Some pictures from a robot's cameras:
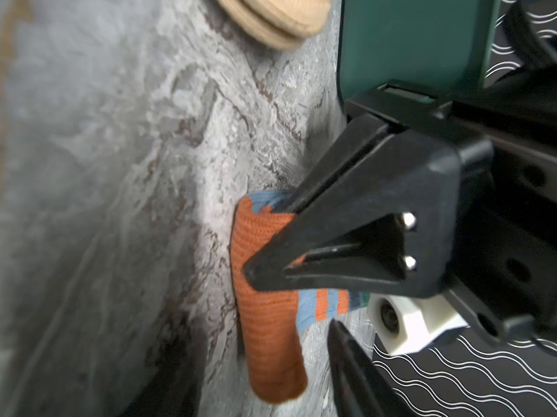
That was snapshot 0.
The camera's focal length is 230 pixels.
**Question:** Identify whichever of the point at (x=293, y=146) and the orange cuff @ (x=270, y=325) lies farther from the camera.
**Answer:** The point at (x=293, y=146).

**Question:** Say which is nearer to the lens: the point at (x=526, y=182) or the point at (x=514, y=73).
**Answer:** The point at (x=526, y=182).

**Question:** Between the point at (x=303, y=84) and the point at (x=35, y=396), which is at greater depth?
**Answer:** The point at (x=303, y=84).

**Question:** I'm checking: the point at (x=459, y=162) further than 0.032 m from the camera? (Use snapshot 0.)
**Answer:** Yes.

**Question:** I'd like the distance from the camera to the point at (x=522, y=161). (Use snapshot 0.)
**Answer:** 0.066 m.

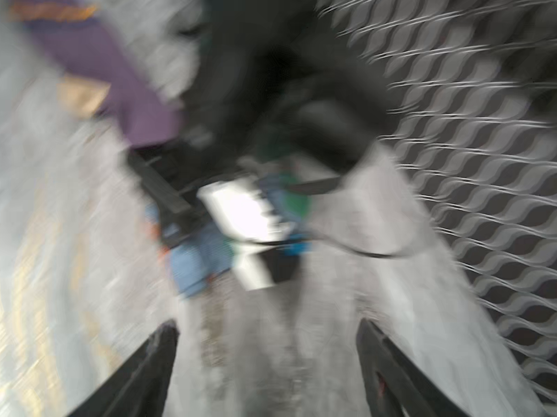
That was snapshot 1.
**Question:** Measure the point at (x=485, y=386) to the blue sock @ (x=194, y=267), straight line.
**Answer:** 0.509 m.

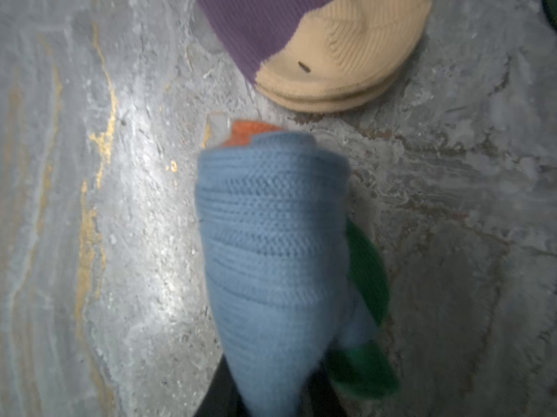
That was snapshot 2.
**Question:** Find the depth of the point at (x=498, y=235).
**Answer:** 0.116 m.

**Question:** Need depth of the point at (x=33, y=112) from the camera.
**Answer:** 0.097 m.

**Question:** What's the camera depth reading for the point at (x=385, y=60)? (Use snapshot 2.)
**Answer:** 0.084 m.

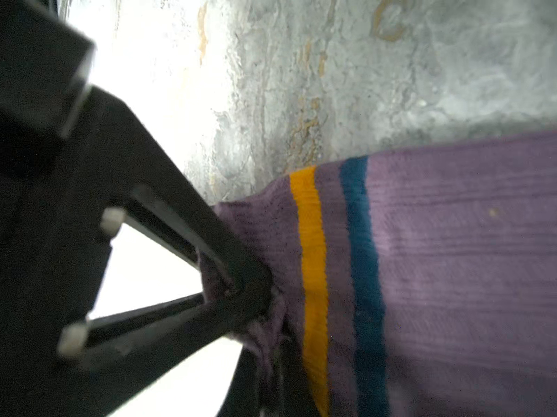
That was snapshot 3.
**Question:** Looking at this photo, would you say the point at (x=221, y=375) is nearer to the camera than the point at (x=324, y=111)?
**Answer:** No.

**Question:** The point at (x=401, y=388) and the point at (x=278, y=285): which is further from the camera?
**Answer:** The point at (x=278, y=285).

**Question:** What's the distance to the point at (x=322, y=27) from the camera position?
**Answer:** 0.090 m.

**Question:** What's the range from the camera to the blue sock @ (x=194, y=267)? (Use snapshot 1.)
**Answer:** 0.242 m.

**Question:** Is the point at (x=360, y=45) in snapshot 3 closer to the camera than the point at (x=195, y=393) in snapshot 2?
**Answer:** Yes.

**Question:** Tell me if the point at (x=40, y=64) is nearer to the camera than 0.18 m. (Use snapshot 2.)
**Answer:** Yes.

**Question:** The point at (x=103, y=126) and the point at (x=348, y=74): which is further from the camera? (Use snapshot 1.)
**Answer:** The point at (x=103, y=126).

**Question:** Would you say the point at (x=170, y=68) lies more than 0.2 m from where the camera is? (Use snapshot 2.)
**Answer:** No.

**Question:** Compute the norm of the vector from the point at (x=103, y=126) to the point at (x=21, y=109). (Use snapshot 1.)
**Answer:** 0.072 m.

